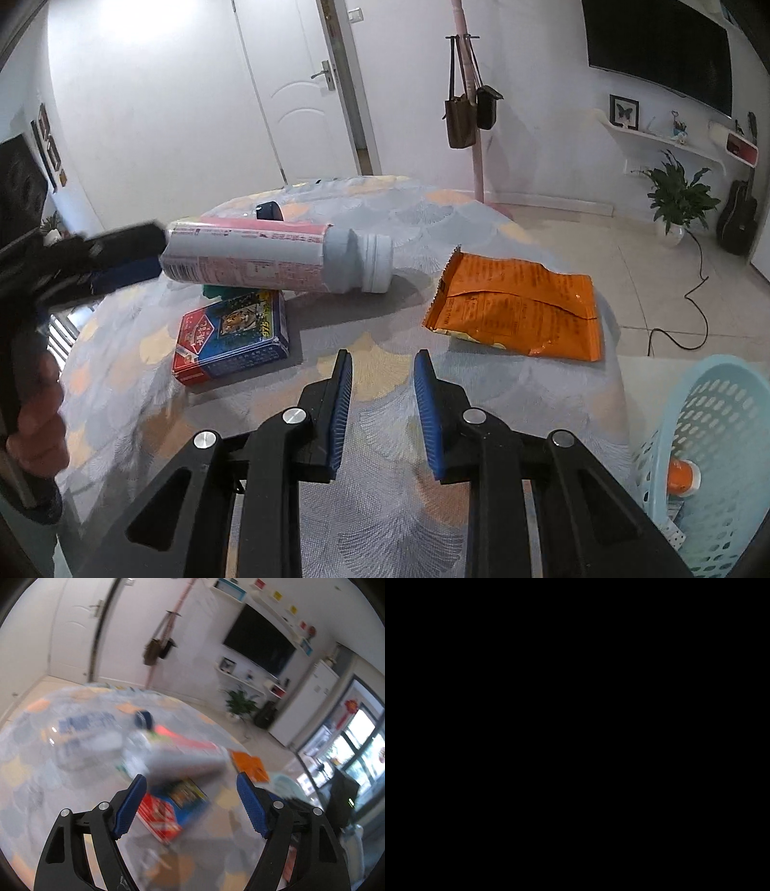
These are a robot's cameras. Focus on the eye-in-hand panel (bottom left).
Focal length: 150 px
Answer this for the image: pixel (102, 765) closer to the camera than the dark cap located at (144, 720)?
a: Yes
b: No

a

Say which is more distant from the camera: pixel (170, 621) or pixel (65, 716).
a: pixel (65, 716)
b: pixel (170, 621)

b

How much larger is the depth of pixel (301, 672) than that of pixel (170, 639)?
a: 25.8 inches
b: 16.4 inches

a

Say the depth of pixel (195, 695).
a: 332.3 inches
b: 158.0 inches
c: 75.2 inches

c

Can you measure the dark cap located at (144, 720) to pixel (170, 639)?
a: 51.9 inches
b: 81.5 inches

a

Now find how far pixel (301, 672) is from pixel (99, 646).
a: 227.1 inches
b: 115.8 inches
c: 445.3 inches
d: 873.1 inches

b

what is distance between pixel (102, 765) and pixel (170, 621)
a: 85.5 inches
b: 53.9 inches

b

